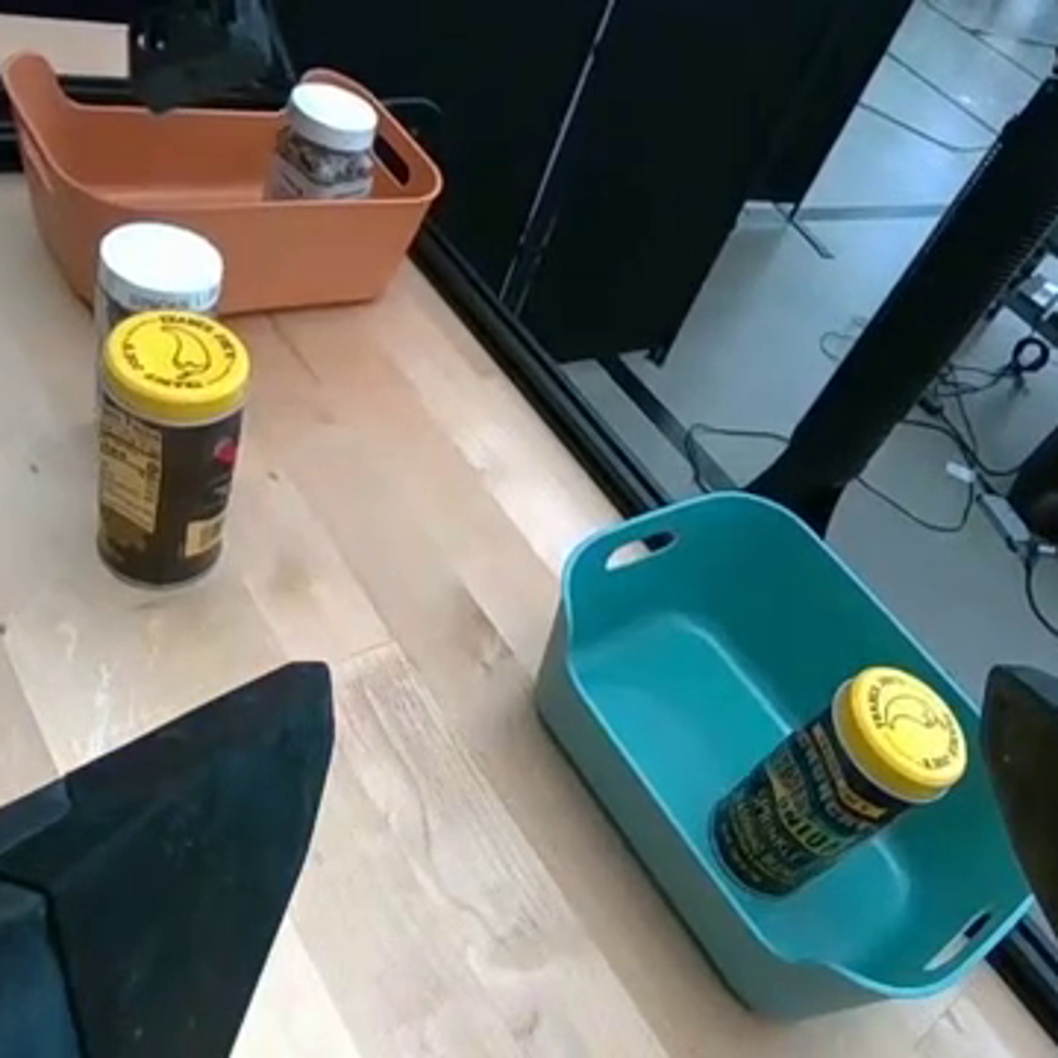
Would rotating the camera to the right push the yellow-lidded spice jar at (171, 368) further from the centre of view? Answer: yes
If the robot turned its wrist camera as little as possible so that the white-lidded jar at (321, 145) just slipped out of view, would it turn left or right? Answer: right
